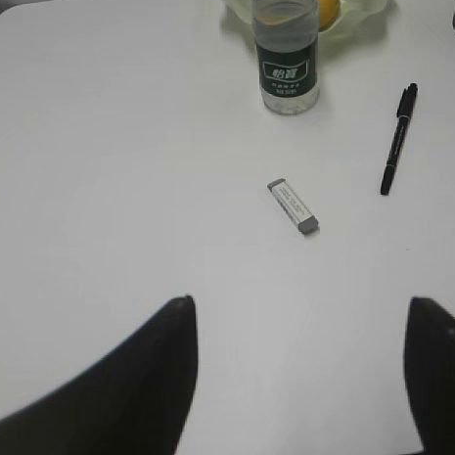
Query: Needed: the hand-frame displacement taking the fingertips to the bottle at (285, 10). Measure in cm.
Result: 0.8 centimetres to the left, 7.7 centimetres up and 33.4 centimetres forward in the gripper frame.
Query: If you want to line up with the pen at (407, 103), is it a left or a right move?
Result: Should be right.
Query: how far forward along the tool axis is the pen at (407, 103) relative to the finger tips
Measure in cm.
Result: Something like 37.6 centimetres.
